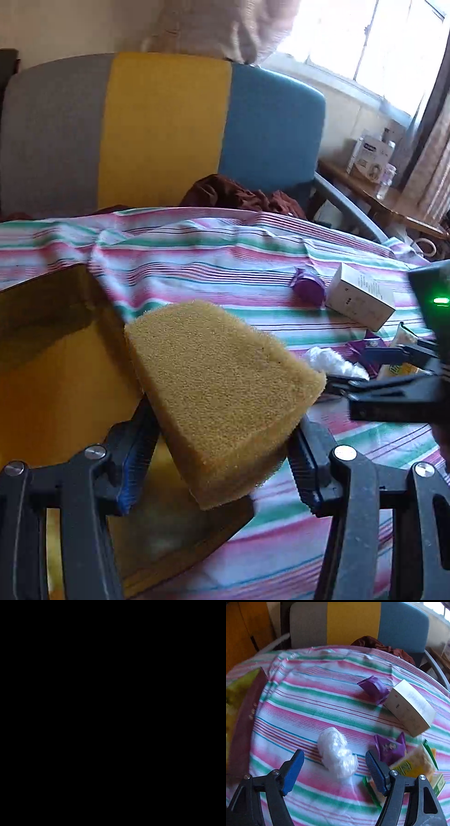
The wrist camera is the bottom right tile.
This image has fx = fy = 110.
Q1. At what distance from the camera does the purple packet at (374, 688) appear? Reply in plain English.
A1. The purple packet at (374, 688) lies at roughly 19.0 centimeters from the camera.

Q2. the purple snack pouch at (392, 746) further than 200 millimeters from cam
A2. No

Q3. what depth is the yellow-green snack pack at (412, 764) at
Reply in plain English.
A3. The distance between the lens and the yellow-green snack pack at (412, 764) is 9.9 centimeters.

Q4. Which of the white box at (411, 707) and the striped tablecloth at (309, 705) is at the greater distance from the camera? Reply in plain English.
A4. Between the white box at (411, 707) and the striped tablecloth at (309, 705), the one lying at greater depth is the striped tablecloth.

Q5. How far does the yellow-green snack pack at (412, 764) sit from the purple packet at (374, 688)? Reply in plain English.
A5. Measured in 3D, the distance from the purple packet at (374, 688) to the yellow-green snack pack at (412, 764) is 14.6 centimeters.

